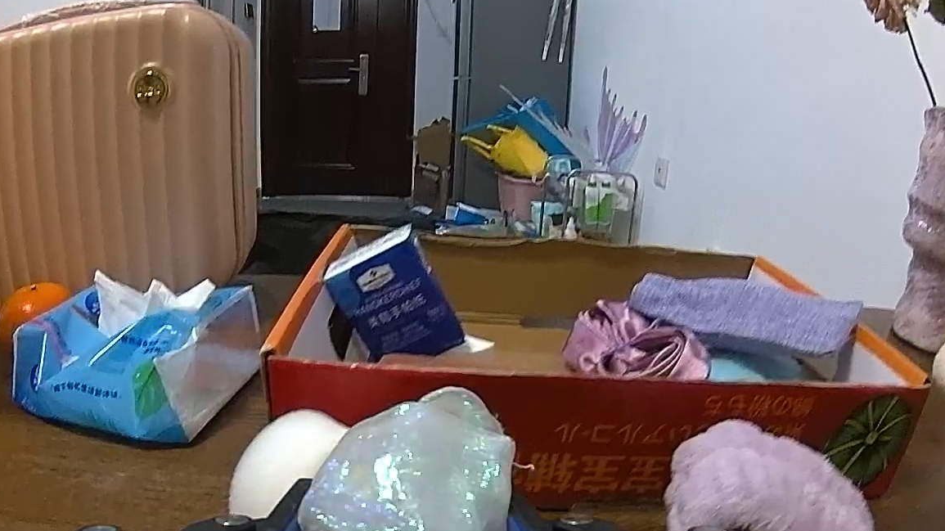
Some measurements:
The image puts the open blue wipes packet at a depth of 298 mm.
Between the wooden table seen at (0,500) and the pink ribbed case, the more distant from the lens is the pink ribbed case.
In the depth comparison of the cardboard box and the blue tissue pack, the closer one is the cardboard box.
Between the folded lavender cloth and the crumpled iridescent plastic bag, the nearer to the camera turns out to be the crumpled iridescent plastic bag.
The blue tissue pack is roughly 56 mm across.
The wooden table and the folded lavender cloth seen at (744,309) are 405 mm apart.
